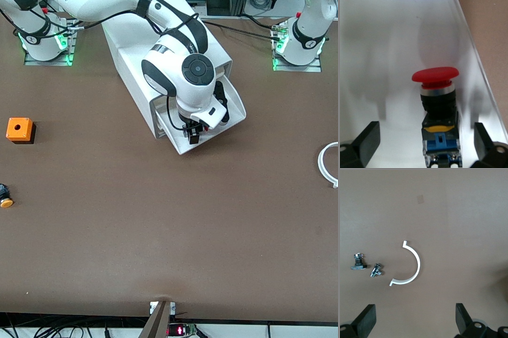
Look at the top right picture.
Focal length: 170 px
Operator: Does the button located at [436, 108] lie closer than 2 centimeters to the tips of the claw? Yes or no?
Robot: no
